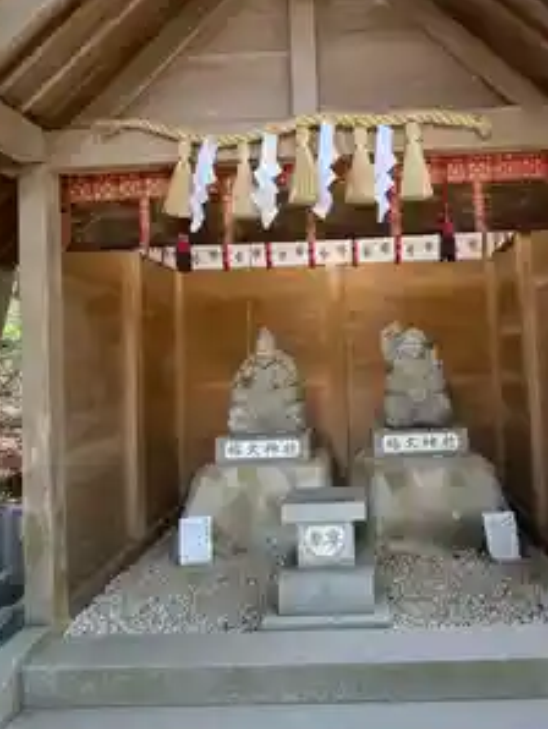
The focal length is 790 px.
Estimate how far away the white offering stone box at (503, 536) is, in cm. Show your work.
Endpoints: (498, 510), (504, 562)
True size ≈ 33.6 cm
Size in pixels = √((504 − 498)² + (562 − 510)²) = 52 px
Depth = focal length × true size / size in pixels = 790 × 33.6 / 52 = 510.5 cm
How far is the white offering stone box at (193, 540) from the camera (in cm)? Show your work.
Endpoints: (194, 515), (194, 566)
True size ≈ 33.2 cm
Size in pixels = 566 − 515 = 51 px
Depth = focal length × true size / size in pixels = 790 × 33.2 / 51 = 514.3 cm
